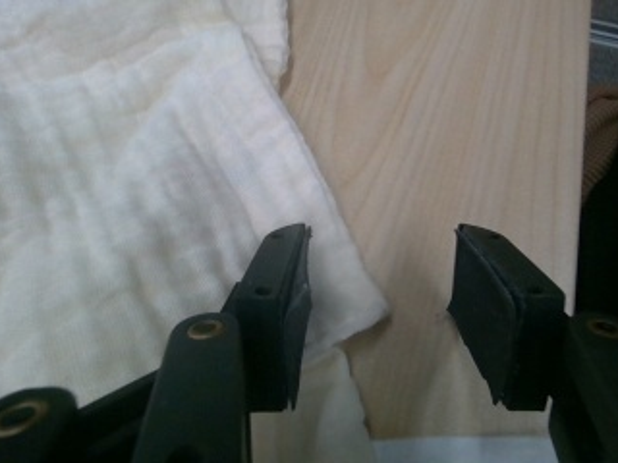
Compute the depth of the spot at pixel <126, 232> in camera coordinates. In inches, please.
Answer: 4.8 inches
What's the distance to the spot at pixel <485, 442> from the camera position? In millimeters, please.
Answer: 99 millimeters
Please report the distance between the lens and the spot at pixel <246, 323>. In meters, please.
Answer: 0.070 meters
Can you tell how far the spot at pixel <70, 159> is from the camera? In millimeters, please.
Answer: 132 millimeters
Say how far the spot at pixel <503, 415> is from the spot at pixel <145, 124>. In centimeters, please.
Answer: 13.3 centimeters
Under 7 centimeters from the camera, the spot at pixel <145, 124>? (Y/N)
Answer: N
